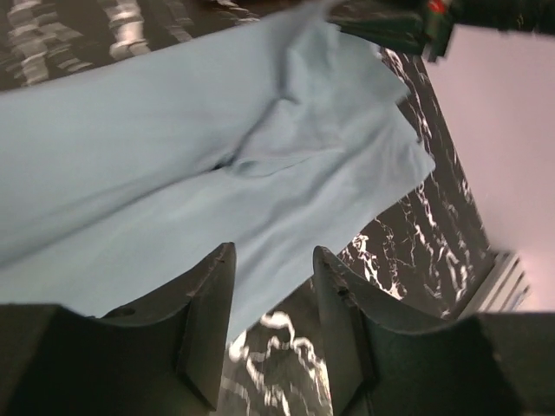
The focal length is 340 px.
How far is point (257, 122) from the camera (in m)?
0.324
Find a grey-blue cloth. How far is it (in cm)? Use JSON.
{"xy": [116, 201], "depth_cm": 25.0}
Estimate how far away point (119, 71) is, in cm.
25.5
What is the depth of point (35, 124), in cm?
22.4
